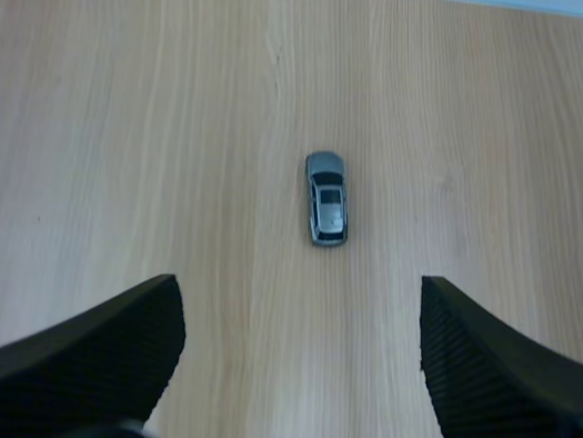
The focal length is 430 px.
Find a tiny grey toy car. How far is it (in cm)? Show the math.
Location: (323, 166)
Edge pixels: (324, 151), (329, 245)
Span in the image = sqrt((329 - 324)**2 + (245 - 151)**2) = 94 px
Physical span ~ 6.6 cm
Depth = focal length * physical span / span in the image = 430 * 6.6 / 94 = 30.2 cm
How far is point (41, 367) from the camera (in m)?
0.065
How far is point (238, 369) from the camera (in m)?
0.272
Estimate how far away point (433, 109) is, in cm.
34.7
